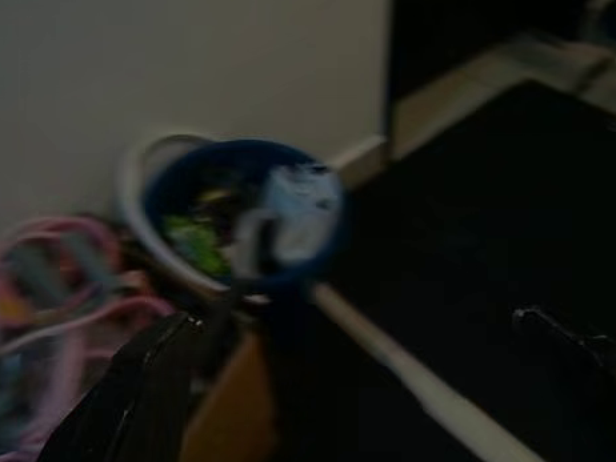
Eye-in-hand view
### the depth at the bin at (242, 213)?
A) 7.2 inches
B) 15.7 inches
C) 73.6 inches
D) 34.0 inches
D)

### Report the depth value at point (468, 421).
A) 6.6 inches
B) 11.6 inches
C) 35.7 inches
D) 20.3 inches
C)

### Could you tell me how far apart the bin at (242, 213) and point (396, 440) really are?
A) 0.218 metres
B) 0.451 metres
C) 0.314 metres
B)

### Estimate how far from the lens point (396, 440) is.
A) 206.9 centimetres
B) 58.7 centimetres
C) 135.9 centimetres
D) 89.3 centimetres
D)

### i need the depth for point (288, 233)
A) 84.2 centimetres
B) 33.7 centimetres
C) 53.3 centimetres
A)

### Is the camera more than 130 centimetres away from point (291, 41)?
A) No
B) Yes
A)

